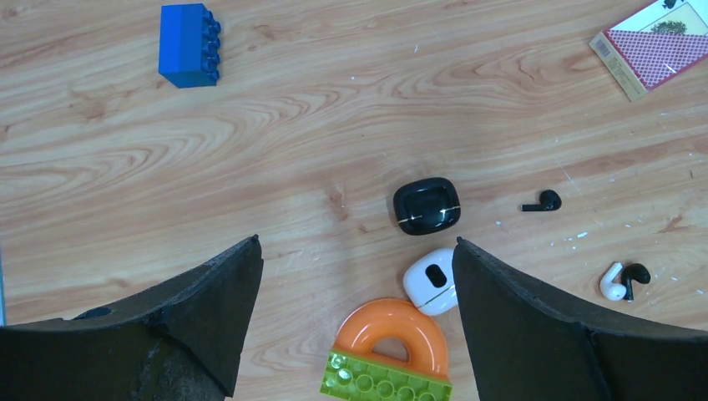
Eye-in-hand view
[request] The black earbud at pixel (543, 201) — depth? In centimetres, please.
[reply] 30.2
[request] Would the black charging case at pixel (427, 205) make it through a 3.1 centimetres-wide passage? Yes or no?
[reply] no
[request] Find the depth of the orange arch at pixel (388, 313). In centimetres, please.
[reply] 29.4
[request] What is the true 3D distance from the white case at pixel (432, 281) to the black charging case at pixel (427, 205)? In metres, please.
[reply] 0.060
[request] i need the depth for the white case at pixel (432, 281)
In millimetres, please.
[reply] 283
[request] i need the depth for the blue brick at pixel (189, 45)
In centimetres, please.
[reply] 31.3
